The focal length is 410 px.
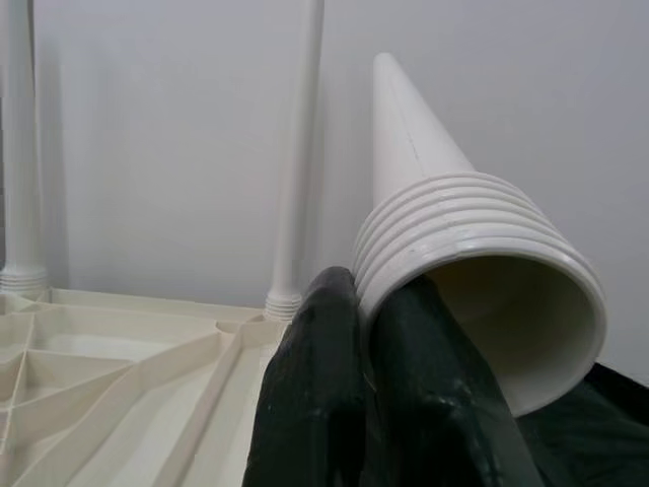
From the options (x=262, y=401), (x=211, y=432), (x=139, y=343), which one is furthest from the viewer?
(x=139, y=343)

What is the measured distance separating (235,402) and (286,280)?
191mm

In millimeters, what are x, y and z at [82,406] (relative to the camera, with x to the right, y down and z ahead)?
(-200, 140, 339)

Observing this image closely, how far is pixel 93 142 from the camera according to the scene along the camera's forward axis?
549 mm

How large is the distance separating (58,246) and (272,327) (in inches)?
12.49

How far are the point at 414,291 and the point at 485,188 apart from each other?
28 mm

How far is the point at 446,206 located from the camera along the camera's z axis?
7.5 centimetres

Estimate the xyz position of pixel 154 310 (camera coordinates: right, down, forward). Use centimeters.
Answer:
(-21.5, 9.3, 51.9)

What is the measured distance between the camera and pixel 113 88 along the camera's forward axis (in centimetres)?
53.8

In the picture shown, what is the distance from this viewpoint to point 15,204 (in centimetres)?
50.1

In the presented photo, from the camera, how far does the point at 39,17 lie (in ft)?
1.70

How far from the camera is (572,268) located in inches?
2.60

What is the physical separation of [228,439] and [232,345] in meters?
0.15

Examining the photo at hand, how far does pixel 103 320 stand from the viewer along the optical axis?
1.595 feet

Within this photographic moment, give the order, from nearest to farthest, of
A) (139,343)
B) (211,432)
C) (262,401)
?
(262,401)
(211,432)
(139,343)

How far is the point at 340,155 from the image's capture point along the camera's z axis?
0.54 meters

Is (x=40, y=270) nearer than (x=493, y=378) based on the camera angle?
No

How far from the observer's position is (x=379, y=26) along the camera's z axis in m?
0.51

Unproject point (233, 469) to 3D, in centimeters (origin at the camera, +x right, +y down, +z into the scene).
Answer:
(-6.4, 16.5, 29.0)

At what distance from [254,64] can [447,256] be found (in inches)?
20.68

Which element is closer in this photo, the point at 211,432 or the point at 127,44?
the point at 211,432

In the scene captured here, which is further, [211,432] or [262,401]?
[211,432]

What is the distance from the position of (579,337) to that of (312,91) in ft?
1.40
